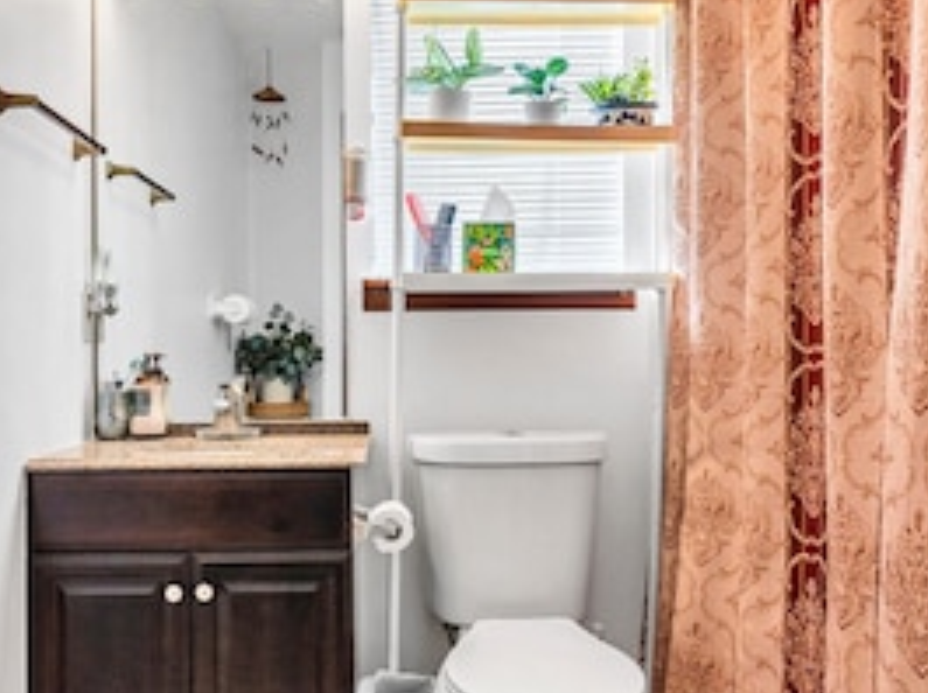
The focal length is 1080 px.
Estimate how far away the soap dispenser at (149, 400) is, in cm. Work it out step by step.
Edges: (150, 352), (148, 438)
Physical size ≈ 20.9 cm
Size in pixels = √((150 − 148)² + (438 − 352)²) = 86 px
Distance from the camera = focal length × physical size ÷ size in pixels = 1080 × 20.9 ÷ 86 = 262.5 cm
